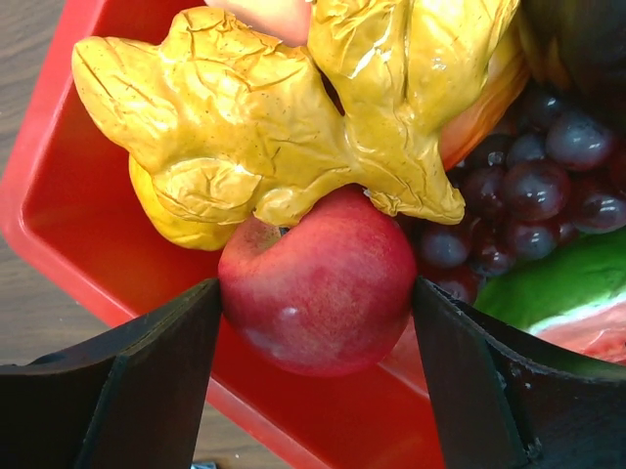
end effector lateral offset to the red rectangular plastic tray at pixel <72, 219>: Left by 10.4 cm
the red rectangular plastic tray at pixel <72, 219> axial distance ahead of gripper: 2.8 cm
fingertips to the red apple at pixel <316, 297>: 3.2 cm
